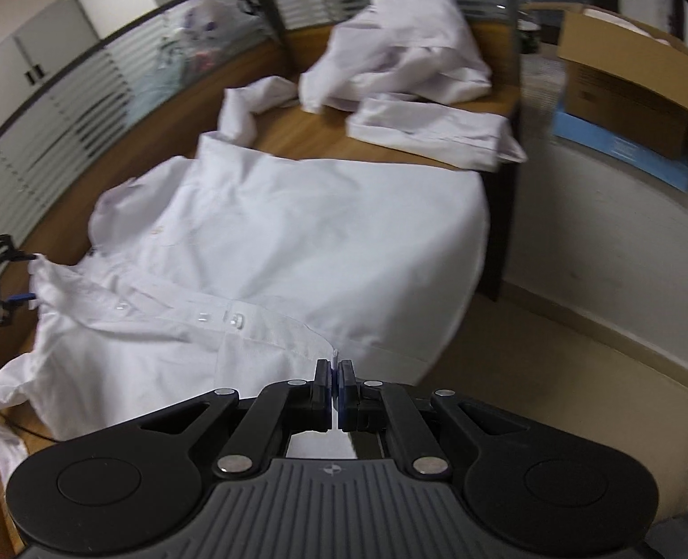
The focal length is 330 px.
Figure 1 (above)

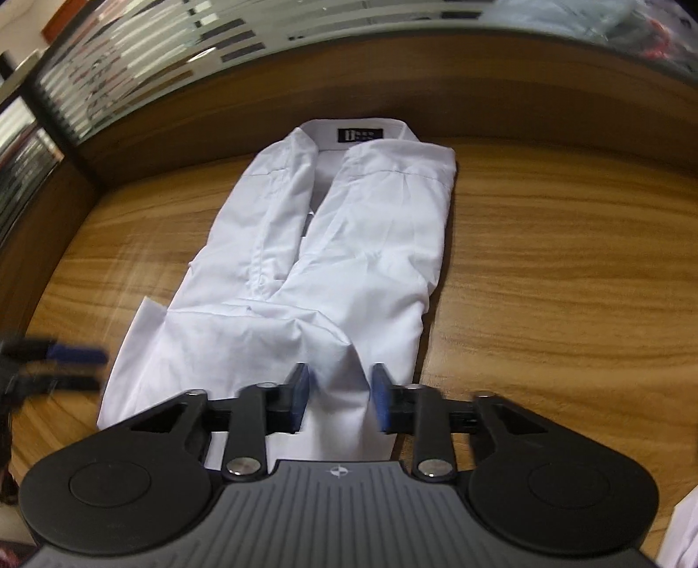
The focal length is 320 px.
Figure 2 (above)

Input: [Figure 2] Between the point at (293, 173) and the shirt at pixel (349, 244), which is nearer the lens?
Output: The shirt at pixel (349, 244).
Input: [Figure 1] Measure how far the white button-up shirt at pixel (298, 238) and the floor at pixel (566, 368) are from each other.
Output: Approx. 103.3 cm.
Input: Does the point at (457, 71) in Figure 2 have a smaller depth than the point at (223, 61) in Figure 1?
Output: Yes.
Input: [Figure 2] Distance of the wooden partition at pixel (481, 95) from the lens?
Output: Approx. 30.6 cm.
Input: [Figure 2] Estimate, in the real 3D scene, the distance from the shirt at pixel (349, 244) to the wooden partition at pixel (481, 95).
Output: Approx. 23.7 cm.
